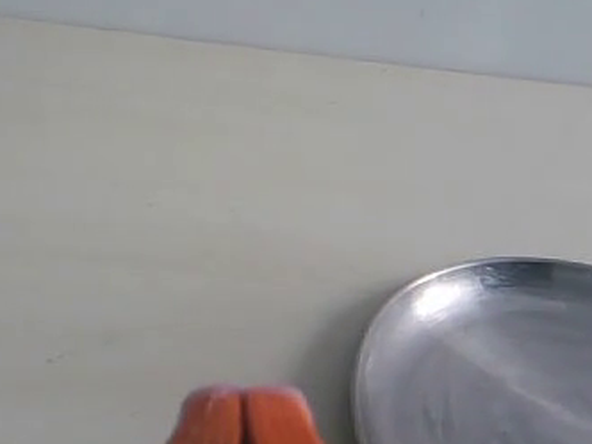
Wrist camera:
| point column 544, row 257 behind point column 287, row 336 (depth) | 98mm |
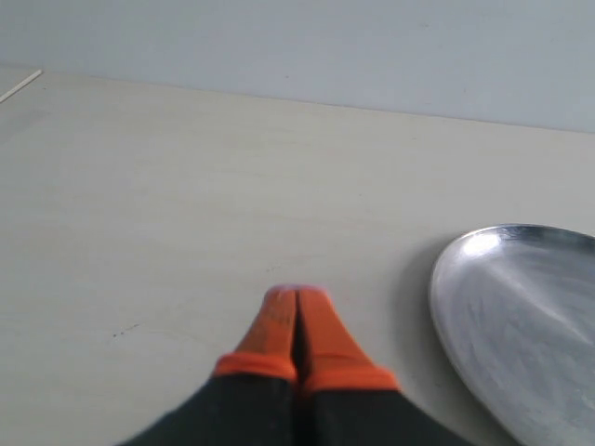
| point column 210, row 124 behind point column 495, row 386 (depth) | 274mm |
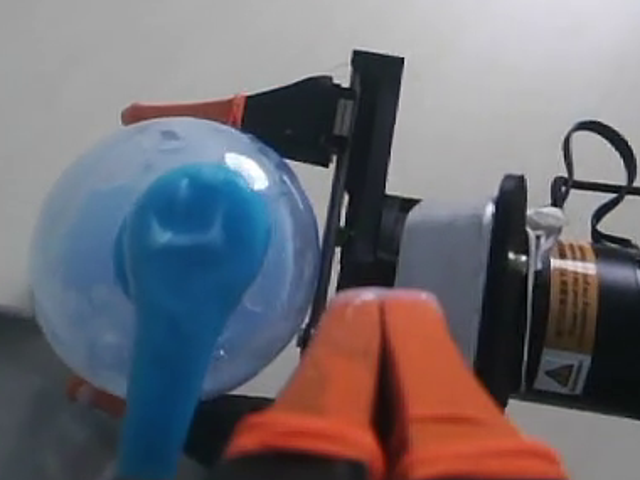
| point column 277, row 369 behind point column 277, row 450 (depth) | 341mm |
